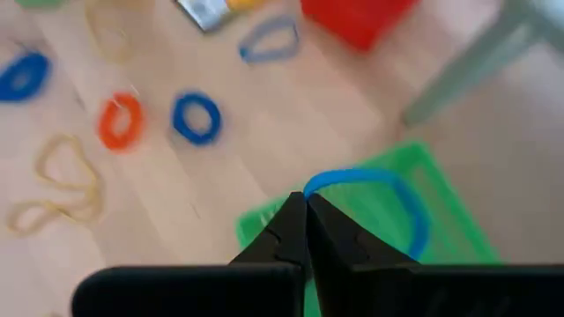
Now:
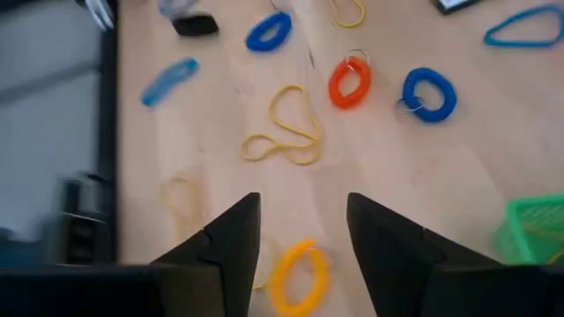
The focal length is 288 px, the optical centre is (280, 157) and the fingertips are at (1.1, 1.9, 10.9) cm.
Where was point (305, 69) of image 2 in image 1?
[73, 113]
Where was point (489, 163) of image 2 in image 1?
[256, 170]
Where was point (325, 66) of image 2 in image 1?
[95, 107]
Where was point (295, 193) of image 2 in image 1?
[80, 253]
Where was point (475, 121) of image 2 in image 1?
[242, 135]
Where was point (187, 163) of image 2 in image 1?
out of view
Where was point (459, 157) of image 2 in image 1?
[231, 171]
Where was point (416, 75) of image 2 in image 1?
[182, 101]
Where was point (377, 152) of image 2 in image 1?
[158, 186]
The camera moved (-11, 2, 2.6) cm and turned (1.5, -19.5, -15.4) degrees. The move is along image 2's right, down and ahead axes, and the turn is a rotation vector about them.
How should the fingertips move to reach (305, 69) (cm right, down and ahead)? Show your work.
Match in image 1: (73, 113)
Lens distortion: small
Without the rotation = (73, 113) rotated by (-1.5, 19.5, 15.4) degrees = (210, 93)
Parallax in x = 210 - 305 = -95 px
Pixels from centre = 210 - 280 = -70 px
Depth = (focal length * move right - pixels from centre * move ahead) / parallax = (288 * (-11) - (-70) * 2.6) / (-95) = (-3168 - (-182)) / (-95) = -2986 / (-95) = 31.4 cm
Right of the camera = (x - centre x) * depth / focal length = (305 - 280) * 31.4 / 288 = 2.7 cm
Down from the camera = (y - centre y) * depth / focal length = (69 - 157) * 31.4 / 288 = -9.6 cm
From the fingertips = (right, down, depth) - fingertips = (2.7, -9.6, 31.4) - (1.1, 1.9, 10.9) = (1.6, -11.5, 20.5) cm
Is that point where the fingertips would close? no
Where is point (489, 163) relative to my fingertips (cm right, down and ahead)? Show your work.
Match in image 1: (256, 170)
Lens distortion: small
Without the rotation = (256, 170) rotated by (-1.5, 19.5, 15.4) degrees = (351, 184)
Parallax in x = 351 - 489 = -138 px
Pixels from centre = 351 - 280 = 71 px
Depth = (focal length * move right - pixels from centre * move ahead) / parallax = (288 * (-11) - 71 * 2.6) / (-138) = (-3168 - 184.6) / (-138) = -3352.6 / (-138) = 24.3 cm
Right of the camera ≈ 17.9 cm
Down from the camera ≈ 0.5 cm
From the fingertips = (right, down, depth) - fingertips = (17.9, 0.5, 24.3) - (1.1, 1.9, 10.9) = (16.8, -1.4, 13.4) cm
Is that point where the fingertips would close? no
